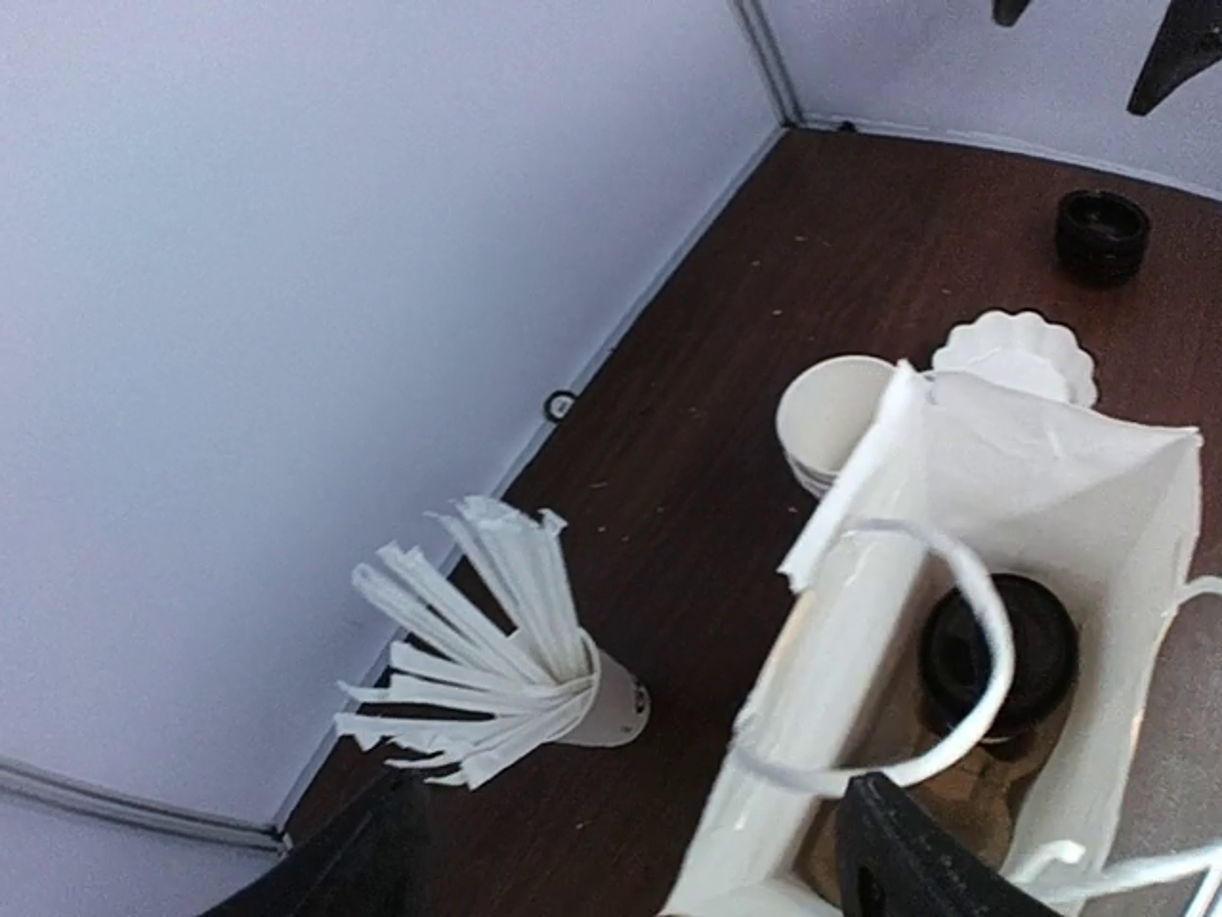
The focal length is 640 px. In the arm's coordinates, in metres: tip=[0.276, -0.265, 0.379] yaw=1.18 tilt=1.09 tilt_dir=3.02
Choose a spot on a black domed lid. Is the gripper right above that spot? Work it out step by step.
Black domed lid: at (957, 667)
Going straight down, the gripper lands at: (878, 840)
Error right in the picture ≈ 0.063 m
Error up in the picture ≈ 0.077 m
Picture right, in the arm's axes = (cos(yaw), sin(yaw)) = (cos(1.18), sin(1.18)) = (0.381, 0.925)
Picture up, in the arm's axes = (-sin(yaw), cos(yaw)) = (-0.925, 0.381)
Move = error right × picture right + error up × picture up = 0.063 × (0.381, 0.925) + 0.077 × (-0.925, 0.381) = (-0.047, 0.088) m
Target = tip + move = (0.276, -0.265) + (-0.047, 0.088) = (0.229, -0.177) m
Length of the move = √((-0.047)² + 0.088²) = 0.100 m
Lined up (within 0.02 m)? 0.100 ≥ 0.02, so no
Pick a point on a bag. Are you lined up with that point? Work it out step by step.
Bag: at (1072, 497)
Going straight down, the gripper lands at: (878, 840)
Error right in the picture ≈ 0.126 m
Error up in the picture ≈ 0.116 m
Picture right, in the arm's axes = (cos(yaw), sin(yaw)) = (cos(1.18), sin(1.18)) = (0.381, 0.925)
Picture up, in the arm's axes = (-sin(yaw), cos(yaw)) = (-0.925, 0.381)
Move = error right × picture right + error up × picture up = 0.126 × (0.381, 0.925) + 0.116 × (-0.925, 0.381) = (-0.059, 0.161) m
Target = tip + move = (0.276, -0.265) + (-0.059, 0.161) = (0.217, -0.104) m
Length of the move = √((-0.059)² + 0.161²) = 0.171 m
Lined up (within 0.02 m)? 0.171 ≥ 0.02, so no
